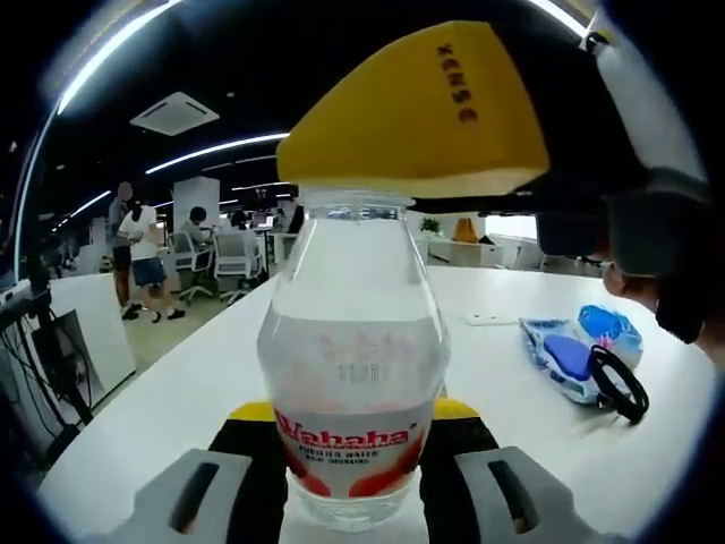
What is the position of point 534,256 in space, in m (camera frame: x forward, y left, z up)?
(2.287, -2.076, 0.370)

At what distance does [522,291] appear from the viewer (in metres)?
0.581

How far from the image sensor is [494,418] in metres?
0.164

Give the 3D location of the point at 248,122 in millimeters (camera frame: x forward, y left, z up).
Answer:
(3080, 1909, 2833)

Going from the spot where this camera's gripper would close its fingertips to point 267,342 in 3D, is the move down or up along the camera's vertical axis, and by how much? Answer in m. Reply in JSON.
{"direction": "up", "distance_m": 0.035}

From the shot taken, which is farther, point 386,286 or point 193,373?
point 193,373

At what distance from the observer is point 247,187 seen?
446.0 centimetres

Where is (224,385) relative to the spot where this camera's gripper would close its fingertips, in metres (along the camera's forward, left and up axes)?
(0.079, 0.136, -0.050)

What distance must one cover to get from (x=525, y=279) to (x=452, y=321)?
599 mm

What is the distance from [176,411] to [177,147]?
4.995 meters

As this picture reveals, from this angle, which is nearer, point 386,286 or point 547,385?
point 386,286

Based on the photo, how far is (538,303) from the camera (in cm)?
47.9

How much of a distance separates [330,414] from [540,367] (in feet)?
0.976

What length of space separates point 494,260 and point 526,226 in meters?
1.095

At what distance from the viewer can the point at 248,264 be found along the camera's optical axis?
9.147ft

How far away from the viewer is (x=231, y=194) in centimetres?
440.9

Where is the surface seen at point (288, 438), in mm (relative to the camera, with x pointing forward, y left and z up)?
(65, 24, -49)

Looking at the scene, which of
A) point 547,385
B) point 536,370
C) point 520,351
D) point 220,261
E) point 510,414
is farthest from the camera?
point 220,261

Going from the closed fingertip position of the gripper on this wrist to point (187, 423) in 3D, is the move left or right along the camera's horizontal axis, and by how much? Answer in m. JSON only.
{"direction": "left", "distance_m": 0.146}

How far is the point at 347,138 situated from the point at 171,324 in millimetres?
2836

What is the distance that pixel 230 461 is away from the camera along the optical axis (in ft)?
0.173

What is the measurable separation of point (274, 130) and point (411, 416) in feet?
15.413

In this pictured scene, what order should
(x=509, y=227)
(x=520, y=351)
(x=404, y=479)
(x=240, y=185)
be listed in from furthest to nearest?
(x=240, y=185) → (x=509, y=227) → (x=520, y=351) → (x=404, y=479)

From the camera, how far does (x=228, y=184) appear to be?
4.341 meters

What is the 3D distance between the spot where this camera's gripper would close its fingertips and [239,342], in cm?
23.9

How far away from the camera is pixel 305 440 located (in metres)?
0.061

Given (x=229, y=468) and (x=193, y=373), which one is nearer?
(x=229, y=468)
